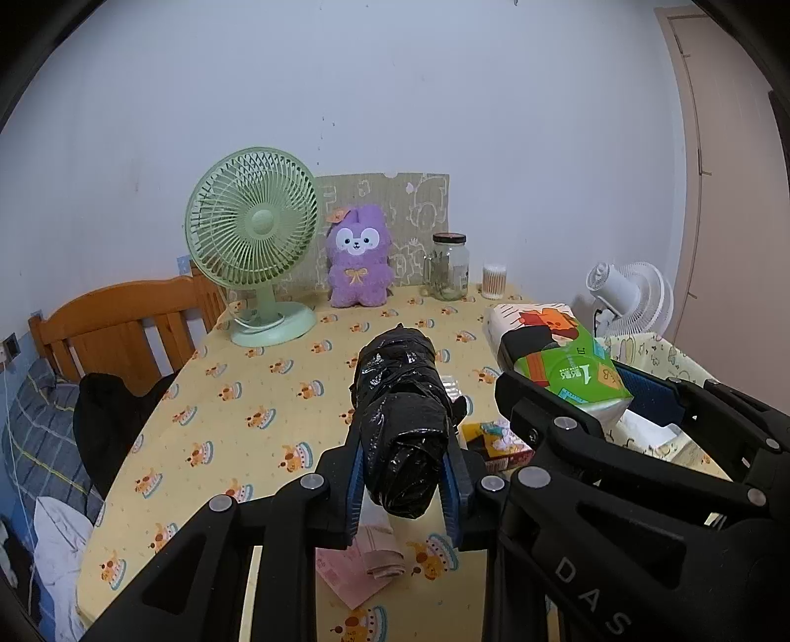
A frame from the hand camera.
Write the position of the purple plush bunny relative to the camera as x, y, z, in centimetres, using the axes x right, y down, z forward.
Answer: (-8.3, -21.5, 60.1)
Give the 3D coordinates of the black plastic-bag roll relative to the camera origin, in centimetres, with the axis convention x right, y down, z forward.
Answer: (0.3, 2.4, 9.7)
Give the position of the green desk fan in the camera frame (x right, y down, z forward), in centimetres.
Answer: (-20.4, -16.8, 36.2)
